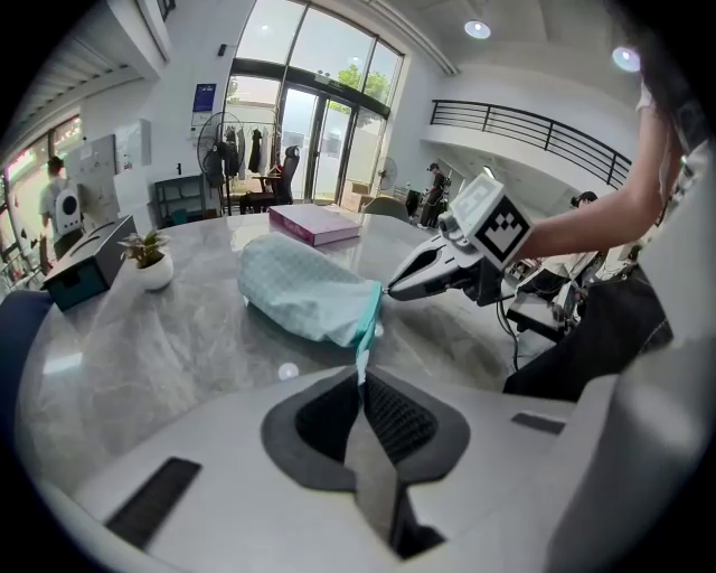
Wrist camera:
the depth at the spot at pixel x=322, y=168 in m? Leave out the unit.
3.10
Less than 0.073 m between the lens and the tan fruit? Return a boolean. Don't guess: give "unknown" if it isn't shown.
unknown
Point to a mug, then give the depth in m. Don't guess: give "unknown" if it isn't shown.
unknown
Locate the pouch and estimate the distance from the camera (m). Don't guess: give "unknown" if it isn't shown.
x=302, y=293, 0.18 m
